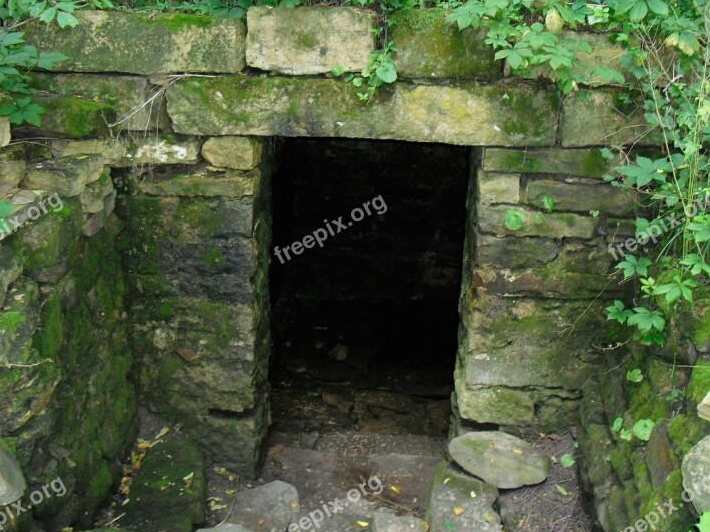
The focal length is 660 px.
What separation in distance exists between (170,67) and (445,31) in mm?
1251

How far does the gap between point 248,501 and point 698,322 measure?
2.34 meters

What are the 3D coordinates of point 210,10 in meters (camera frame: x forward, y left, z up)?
(2.99, 0.66, 1.17)

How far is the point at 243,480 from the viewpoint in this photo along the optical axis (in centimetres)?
374

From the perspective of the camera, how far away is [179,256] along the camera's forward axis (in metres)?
3.37

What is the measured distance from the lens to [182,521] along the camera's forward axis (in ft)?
10.2

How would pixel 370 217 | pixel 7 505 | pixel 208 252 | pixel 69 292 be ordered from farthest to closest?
pixel 370 217 → pixel 208 252 → pixel 69 292 → pixel 7 505

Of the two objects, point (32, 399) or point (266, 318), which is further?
point (266, 318)

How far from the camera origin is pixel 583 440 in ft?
10.3

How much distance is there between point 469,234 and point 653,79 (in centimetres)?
112

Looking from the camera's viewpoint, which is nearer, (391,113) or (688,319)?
(688,319)

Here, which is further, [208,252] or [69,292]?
[208,252]

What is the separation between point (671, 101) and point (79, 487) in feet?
10.1

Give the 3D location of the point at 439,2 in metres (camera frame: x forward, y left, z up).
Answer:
(2.91, -0.37, 1.17)

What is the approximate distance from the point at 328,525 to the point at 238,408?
2.59 feet

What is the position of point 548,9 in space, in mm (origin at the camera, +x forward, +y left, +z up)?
(2732, -806, 1069)

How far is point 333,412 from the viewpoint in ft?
16.2

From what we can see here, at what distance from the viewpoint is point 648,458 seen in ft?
7.87

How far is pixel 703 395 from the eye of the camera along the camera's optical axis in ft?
7.18

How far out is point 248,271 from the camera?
3.37 meters

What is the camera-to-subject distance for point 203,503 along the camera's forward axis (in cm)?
339

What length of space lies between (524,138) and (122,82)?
1867 mm

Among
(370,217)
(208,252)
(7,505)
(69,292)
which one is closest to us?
(7,505)
